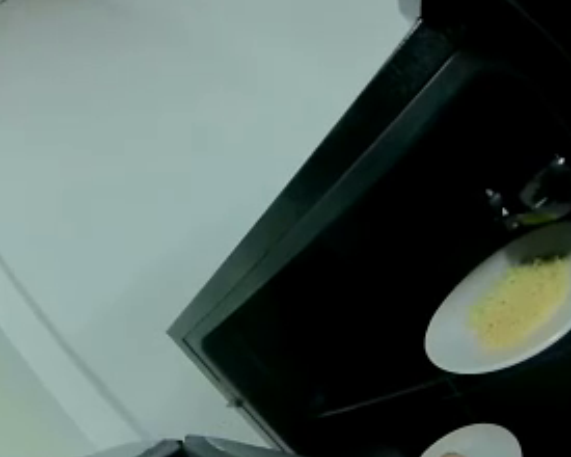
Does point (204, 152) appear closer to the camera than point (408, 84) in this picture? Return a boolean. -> false
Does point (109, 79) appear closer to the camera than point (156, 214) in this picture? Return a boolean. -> false
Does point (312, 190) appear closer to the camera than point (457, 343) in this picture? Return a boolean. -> true
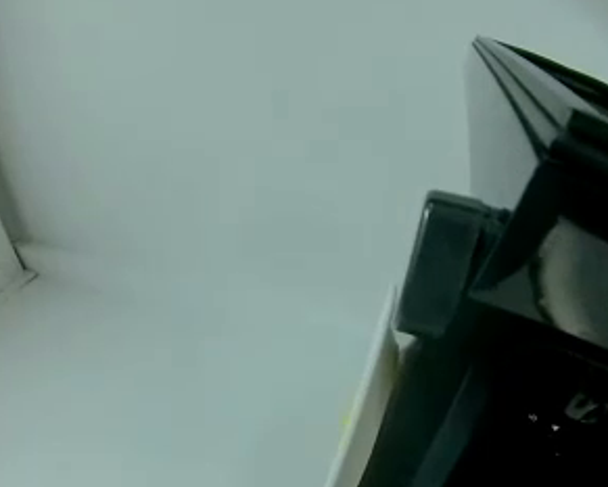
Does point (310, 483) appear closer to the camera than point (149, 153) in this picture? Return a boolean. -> true
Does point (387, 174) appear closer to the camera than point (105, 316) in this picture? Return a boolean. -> true
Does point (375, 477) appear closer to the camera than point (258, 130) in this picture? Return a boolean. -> true
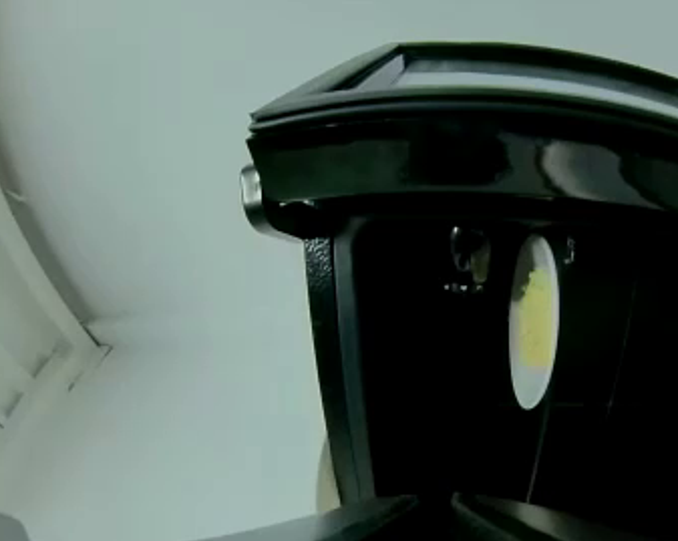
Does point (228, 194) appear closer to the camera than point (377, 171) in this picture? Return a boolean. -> false
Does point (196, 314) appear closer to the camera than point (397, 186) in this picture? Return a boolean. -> false
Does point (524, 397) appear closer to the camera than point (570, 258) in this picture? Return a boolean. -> false
